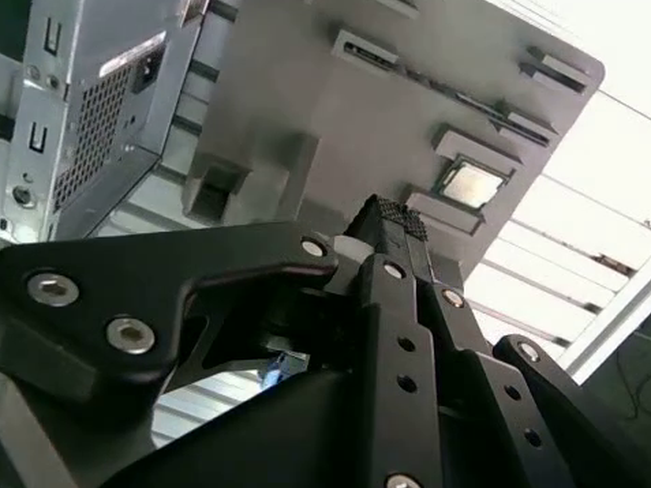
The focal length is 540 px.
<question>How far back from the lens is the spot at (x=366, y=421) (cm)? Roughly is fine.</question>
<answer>Looks like 7 cm.</answer>
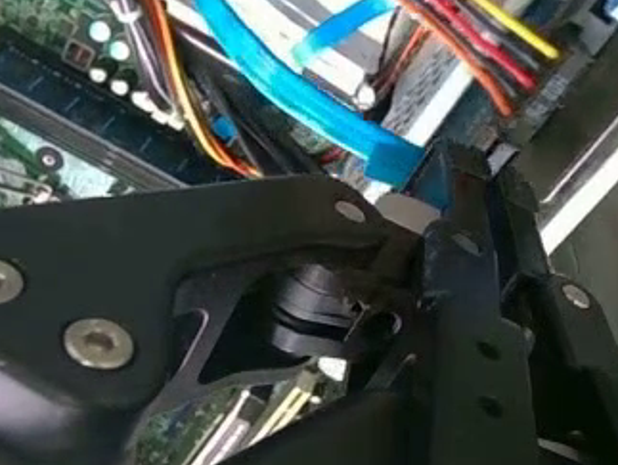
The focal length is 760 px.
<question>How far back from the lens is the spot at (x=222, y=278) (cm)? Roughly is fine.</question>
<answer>Looks like 9 cm.</answer>
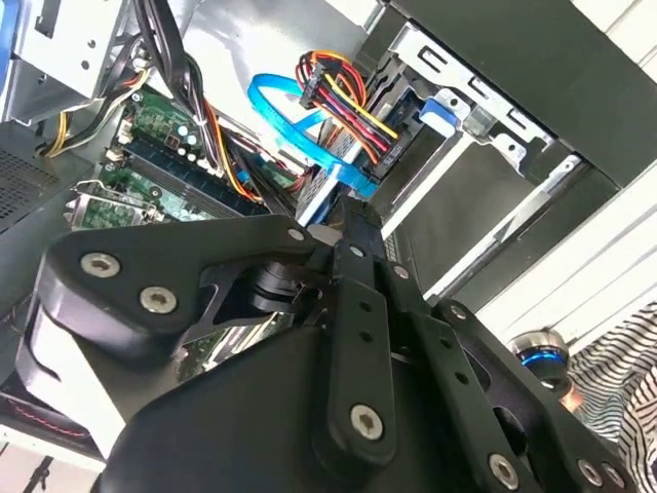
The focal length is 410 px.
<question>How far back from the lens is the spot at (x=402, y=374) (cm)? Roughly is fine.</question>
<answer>Looks like 9 cm.</answer>
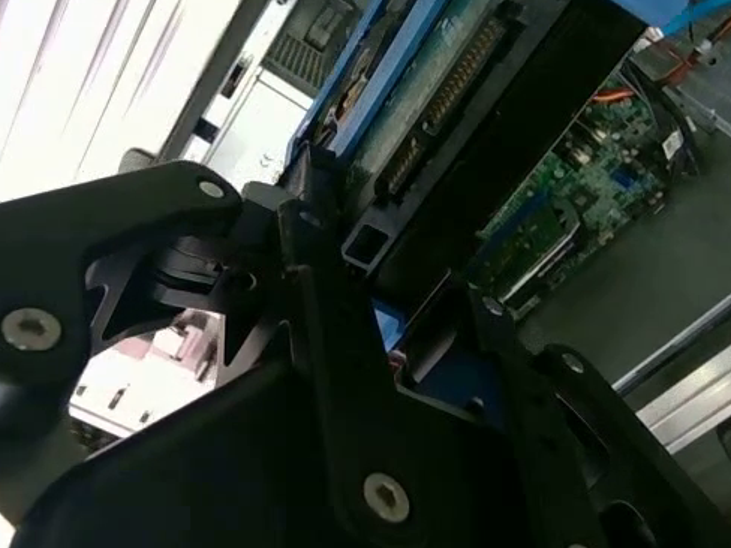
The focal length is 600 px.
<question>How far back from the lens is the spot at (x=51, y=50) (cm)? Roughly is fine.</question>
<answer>Looks like 45 cm.</answer>
